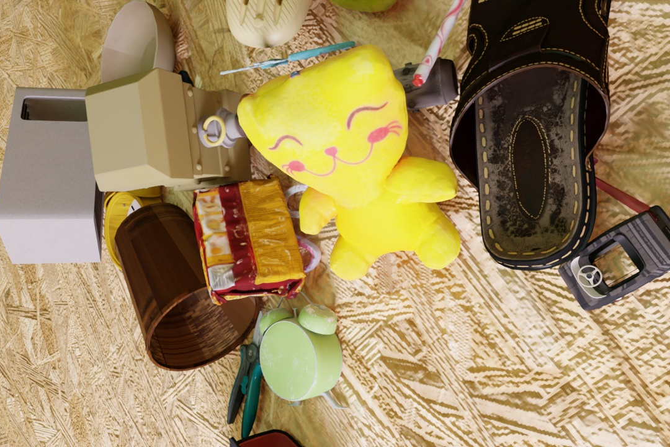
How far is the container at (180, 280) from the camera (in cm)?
66.7
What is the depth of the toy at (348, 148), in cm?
45.0
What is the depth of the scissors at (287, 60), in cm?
57.5
